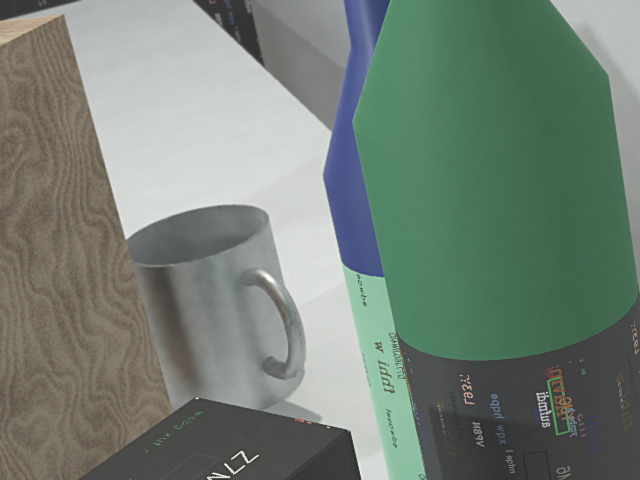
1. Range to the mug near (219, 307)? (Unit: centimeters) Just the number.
81.9
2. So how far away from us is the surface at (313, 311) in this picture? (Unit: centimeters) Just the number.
95.7
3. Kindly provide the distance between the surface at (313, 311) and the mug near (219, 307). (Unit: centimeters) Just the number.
14.7
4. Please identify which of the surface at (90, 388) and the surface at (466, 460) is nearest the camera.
surface at (466, 460)
